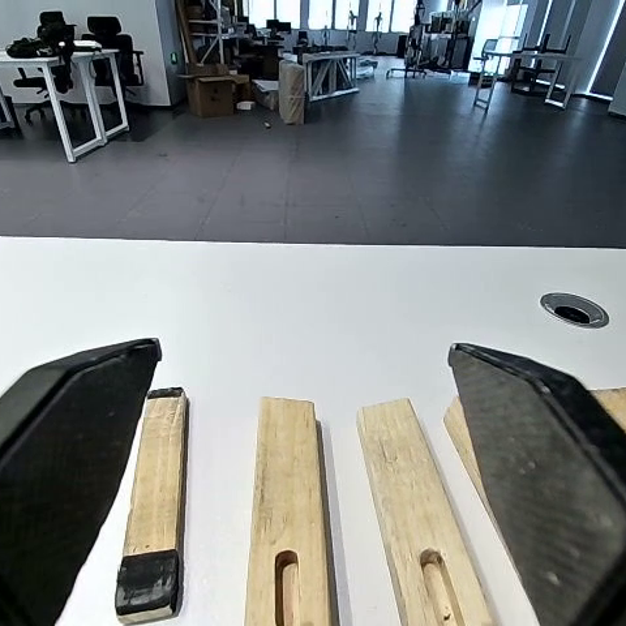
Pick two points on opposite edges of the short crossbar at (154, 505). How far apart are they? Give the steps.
Physical size: about 2.7 cm
Edge pixels: (130, 504), (185, 508)
Apparent size = sqrt((185 - 130)^2 + (508 - 504)^2) = 55 px
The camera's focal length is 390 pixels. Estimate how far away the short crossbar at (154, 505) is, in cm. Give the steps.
Distance from the camera = focal length * physical size / apparent size = 390 * 2.7 / 55 = 19.1 cm
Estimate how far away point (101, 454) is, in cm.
7.2
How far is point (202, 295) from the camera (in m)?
0.38
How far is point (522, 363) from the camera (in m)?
0.07
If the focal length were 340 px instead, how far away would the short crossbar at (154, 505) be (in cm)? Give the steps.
Distance from the camera = focal length * physical size / apparent size = 340 * 2.7 / 55 = 16.7 cm
